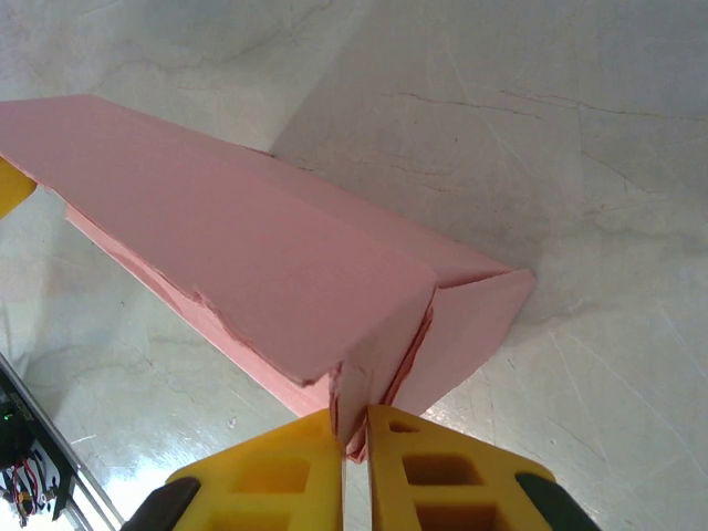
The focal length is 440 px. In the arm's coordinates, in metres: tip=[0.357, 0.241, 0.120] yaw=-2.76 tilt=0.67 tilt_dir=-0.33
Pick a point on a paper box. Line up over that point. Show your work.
Paper box: at (347, 306)
Going straight down, the gripper lands at: (355, 430)
Gap right in the picture ~ 0.004 m
Gap up in the picture ~ 0.029 m
Picture right, in the arm's axes = (cos(yaw), sin(yaw)) = (cos(-2.76), sin(-2.76)) = (-0.928, -0.372)
Picture up, in the arm's axes = (-sin(yaw), cos(yaw)) = (0.372, -0.928)
Move = gap right * picture right + gap up * picture up = 0.004 * (-0.928, -0.372) + 0.029 * (0.372, -0.928) = (0.007, -0.028) m
Target = tip + move = (0.357, 0.241) + (0.007, -0.028) = (0.364, 0.213) m
Distance to move = sqrt(0.007**2 + (-0.028)**2) = 0.029 m
Lined up already (within 0.02 m)? 0.029 >= 0.02, so no
